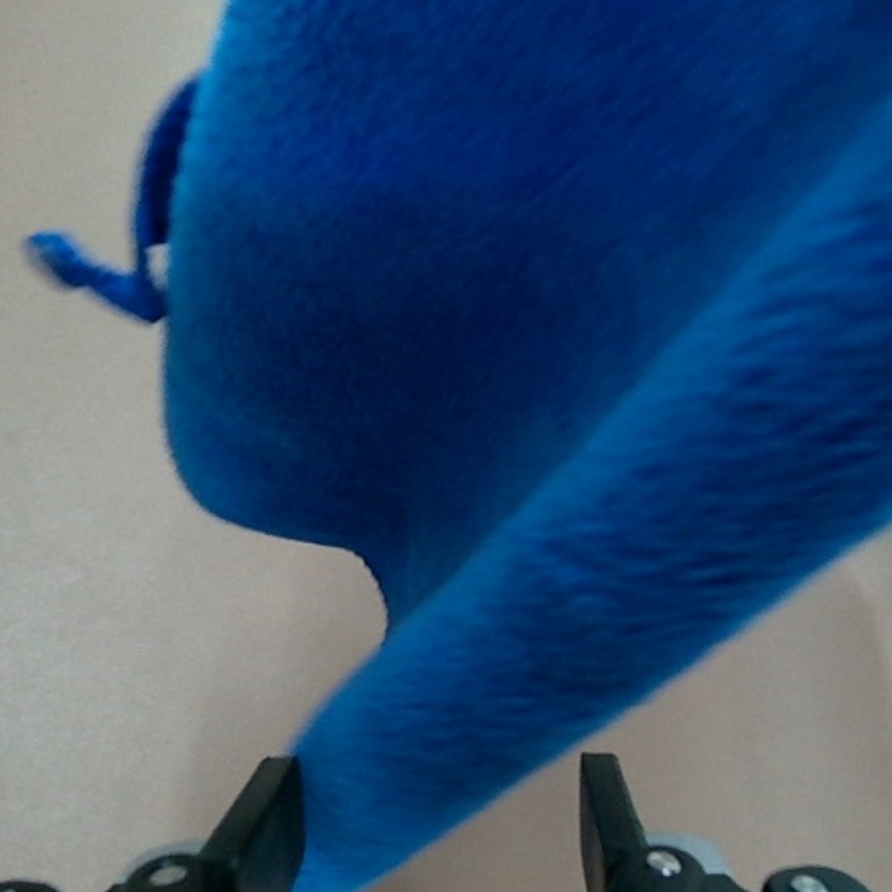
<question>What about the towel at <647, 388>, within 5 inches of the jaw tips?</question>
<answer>yes</answer>
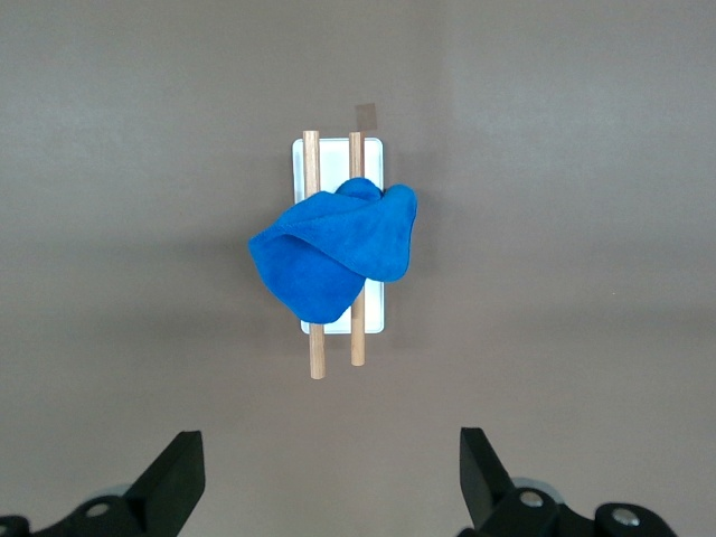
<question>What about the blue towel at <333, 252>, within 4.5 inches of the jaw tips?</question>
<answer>no</answer>
